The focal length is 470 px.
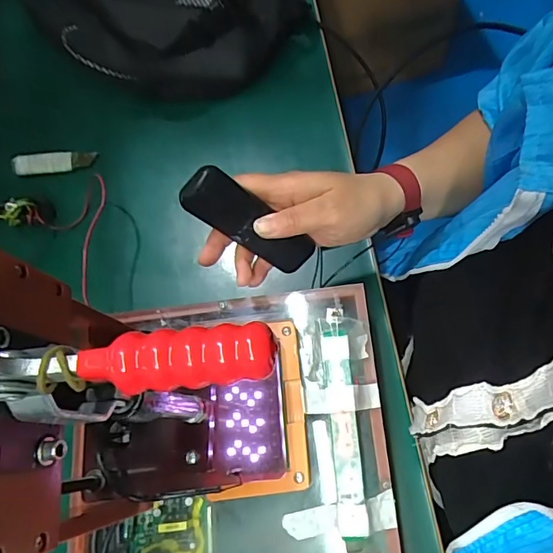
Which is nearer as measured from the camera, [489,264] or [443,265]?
[489,264]

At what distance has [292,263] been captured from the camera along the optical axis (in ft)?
1.294

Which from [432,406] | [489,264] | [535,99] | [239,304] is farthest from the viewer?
[239,304]

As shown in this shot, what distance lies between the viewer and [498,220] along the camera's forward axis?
247mm

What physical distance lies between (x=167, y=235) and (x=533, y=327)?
15.22 inches

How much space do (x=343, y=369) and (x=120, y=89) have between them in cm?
40.5

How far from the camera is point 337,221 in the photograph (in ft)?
1.107

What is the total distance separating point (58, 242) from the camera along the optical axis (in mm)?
532

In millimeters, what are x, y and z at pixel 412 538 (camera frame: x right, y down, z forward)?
(116, 223, 381)

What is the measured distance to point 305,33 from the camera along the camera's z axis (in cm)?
57.1

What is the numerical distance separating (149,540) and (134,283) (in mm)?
242

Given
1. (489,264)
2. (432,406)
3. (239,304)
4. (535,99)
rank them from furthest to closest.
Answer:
1. (239,304)
2. (432,406)
3. (489,264)
4. (535,99)

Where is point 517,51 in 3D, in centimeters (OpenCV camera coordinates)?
(19.8, -18.5, 36.6)

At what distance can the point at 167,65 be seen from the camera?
538mm

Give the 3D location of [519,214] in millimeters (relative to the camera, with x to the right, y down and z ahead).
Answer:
(132, -34, 240)

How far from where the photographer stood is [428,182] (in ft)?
1.252

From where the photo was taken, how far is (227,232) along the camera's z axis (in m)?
0.355

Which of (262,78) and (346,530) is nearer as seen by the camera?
(346,530)

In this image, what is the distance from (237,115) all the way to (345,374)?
0.369 metres

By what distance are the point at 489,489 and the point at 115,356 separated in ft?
0.766

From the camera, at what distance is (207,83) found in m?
0.555

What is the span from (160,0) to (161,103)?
102 mm

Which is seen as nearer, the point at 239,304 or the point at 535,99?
the point at 535,99
